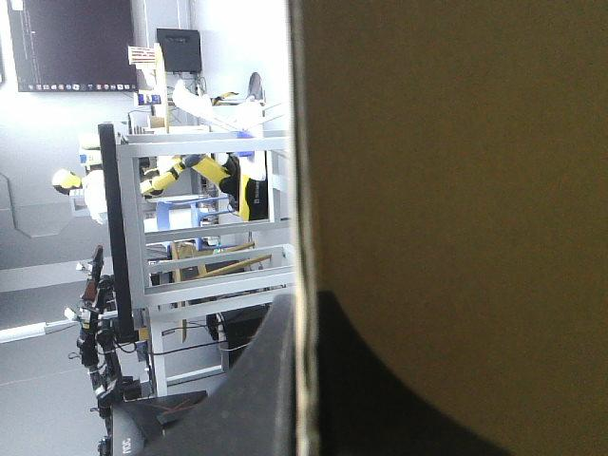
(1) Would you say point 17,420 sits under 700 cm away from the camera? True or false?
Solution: True
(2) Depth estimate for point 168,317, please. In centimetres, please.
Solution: 202 cm
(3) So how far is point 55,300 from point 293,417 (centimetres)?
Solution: 507 cm
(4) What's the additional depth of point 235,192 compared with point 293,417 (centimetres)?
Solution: 359 cm
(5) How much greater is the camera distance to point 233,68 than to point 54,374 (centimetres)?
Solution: 73 cm
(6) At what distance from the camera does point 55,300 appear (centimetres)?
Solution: 450 cm
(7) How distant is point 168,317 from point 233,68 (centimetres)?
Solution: 275 cm
